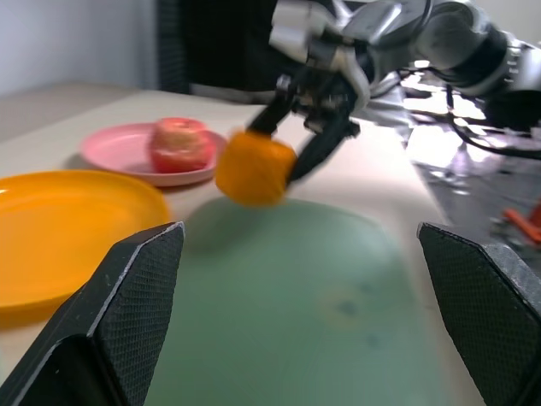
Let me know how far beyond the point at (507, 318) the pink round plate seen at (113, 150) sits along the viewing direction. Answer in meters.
0.397

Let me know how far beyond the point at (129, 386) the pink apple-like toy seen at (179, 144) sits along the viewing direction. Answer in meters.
0.325

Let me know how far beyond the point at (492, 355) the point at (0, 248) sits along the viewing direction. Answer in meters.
0.200

